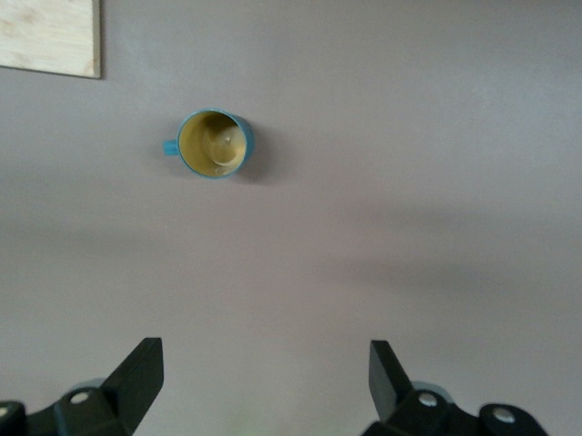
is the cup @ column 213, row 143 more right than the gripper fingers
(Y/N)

N

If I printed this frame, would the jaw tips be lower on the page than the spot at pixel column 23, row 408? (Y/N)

N

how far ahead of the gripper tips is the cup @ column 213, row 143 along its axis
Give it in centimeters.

About 35.9cm

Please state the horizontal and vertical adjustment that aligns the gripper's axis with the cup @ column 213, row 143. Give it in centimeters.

Left by 10.0cm and up by 12.9cm

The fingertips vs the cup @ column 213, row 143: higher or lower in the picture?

Lower

